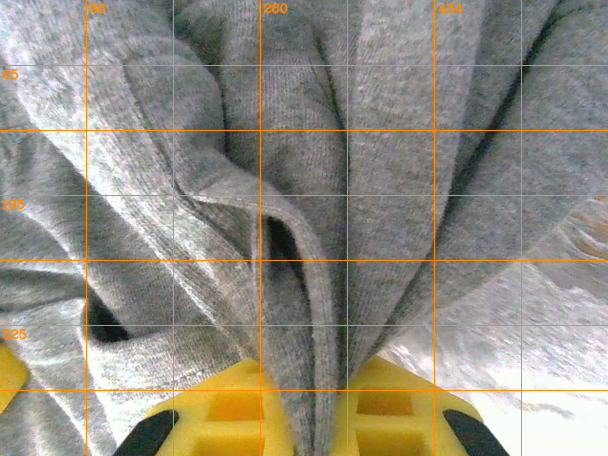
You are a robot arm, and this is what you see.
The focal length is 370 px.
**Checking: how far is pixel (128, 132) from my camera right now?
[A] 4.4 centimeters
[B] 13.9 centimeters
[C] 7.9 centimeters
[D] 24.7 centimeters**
[C]

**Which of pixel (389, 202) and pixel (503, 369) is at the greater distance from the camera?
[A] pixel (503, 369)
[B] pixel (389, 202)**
[A]

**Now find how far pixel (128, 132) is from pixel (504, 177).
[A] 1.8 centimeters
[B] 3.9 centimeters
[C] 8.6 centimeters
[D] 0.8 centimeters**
[C]

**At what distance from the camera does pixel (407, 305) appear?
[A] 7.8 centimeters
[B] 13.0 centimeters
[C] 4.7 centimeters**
[A]

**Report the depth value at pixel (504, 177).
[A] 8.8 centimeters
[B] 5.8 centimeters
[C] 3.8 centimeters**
[A]

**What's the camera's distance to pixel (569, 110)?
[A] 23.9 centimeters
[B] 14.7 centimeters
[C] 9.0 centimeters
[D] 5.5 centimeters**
[C]

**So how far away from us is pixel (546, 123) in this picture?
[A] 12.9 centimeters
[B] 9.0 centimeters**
[B]

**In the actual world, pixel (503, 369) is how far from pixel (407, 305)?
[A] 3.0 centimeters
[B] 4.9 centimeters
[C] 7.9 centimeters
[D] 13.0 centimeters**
[D]

